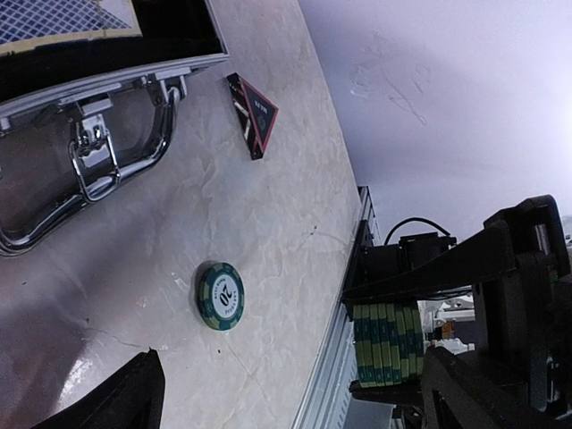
**Give the pixel coordinates of the case handle. Answer "absent" if you can't see it.**
138,167

**Measure how far the dark triangular marker is from the gripper's fingertips. Tell me briefly. Answer "absent" if you can't see it.**
Around 0.193 m, I'd say.

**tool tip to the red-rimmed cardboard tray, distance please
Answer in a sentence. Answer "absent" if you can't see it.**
absent

